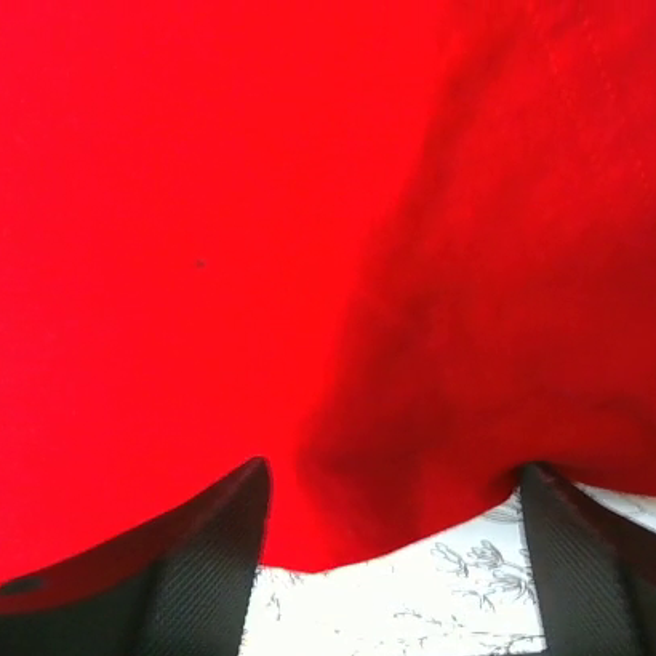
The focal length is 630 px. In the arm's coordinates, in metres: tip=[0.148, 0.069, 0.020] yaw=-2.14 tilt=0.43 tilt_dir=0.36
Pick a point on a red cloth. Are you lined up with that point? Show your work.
Red cloth: at (410, 248)
Spot straight below the gripper: (408, 445)
Gap right in the image: about 0.000 m
Gap up in the image: about 0.052 m
Image right, in the arm's axes = (cos(yaw), sin(yaw)) = (cos(-2.14), sin(-2.14)) = (-0.539, -0.842)
Image up, in the arm's axes = (-sin(yaw), cos(yaw)) = (0.842, -0.539)
Move = gap right * image right + gap up * image up = 0.000 * (-0.539, -0.842) + 0.052 * (0.842, -0.539) = (0.044, -0.028) m
Goal = tip + move = (0.148, 0.069) + (0.044, -0.028) = (0.192, 0.041) m
Length of the move = sqrt(0.044^2 + (-0.028)^2) = 0.052 m
Lined up (within 0.02 m)? 0.052 >= 0.02, so no
